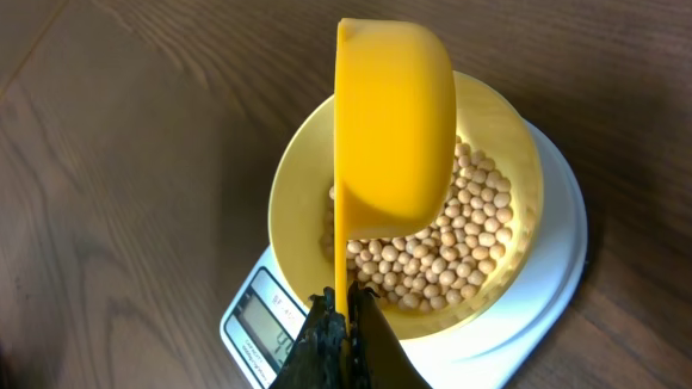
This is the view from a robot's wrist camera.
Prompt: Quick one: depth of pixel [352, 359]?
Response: 74 mm

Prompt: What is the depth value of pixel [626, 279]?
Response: 186 mm

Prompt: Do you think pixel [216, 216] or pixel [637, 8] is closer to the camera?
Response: Pixel [637, 8]

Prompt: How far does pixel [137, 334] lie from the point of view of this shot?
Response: 323 mm

